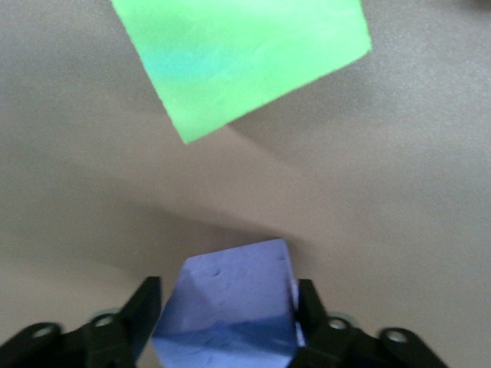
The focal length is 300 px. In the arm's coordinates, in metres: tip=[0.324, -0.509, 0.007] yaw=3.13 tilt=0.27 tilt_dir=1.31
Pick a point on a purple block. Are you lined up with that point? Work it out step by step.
Purple block: at (230, 307)
Spot straight below the gripper: (232, 280)
Gap right in the picture: about 0.005 m
Gap up in the picture: about 0.023 m, ignoring height (the point only appears below the landing spot because of the viewpoint)
Picture right, in the arm's axes = (cos(yaw), sin(yaw)) = (cos(3.13), sin(3.13)) = (-1.000, 0.012)
Picture up, in the arm's axes = (-sin(yaw), cos(yaw)) = (-0.012, -1.000)
Move = gap right * picture right + gap up * picture up = 0.005 * (-1.000, 0.012) + 0.023 * (-0.012, -1.000) = (-0.005, -0.023) m
Target = tip + move = (0.324, -0.509) + (-0.005, -0.023) = (0.319, -0.532) m
Length of the move = sqrt((-0.005)^2 + (-0.023)^2) = 0.024 m
Lined up (within 0.02 m)? 0.024 >= 0.02, so no
